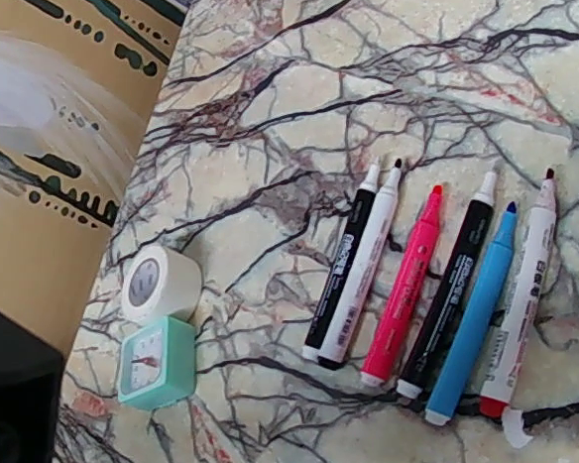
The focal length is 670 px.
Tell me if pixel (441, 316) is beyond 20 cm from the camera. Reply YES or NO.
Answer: YES
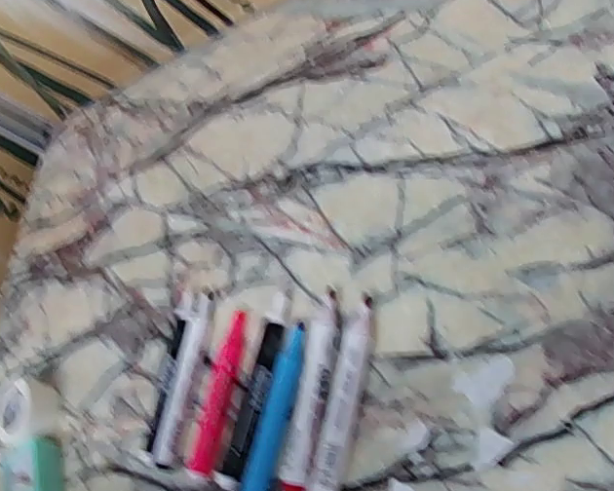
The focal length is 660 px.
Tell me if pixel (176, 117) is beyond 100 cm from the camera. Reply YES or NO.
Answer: NO
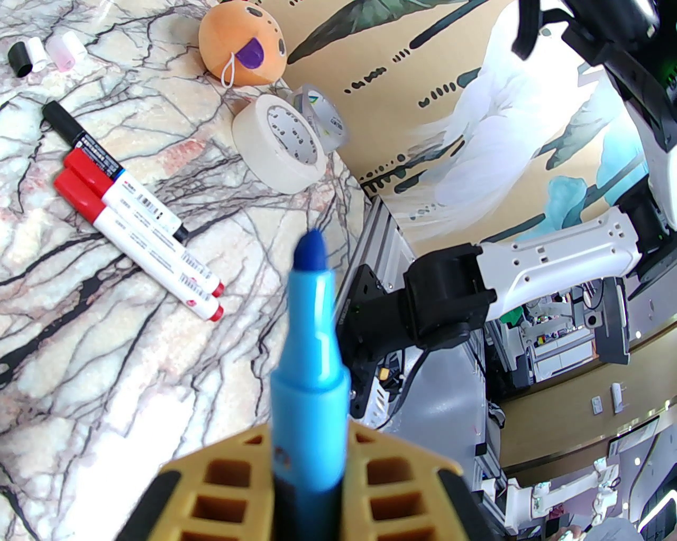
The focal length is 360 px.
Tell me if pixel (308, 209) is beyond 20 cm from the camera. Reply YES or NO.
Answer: YES
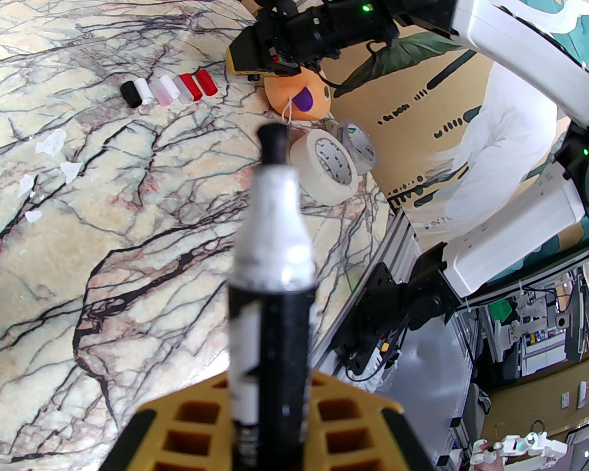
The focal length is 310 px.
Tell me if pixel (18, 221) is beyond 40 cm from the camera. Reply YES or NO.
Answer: NO
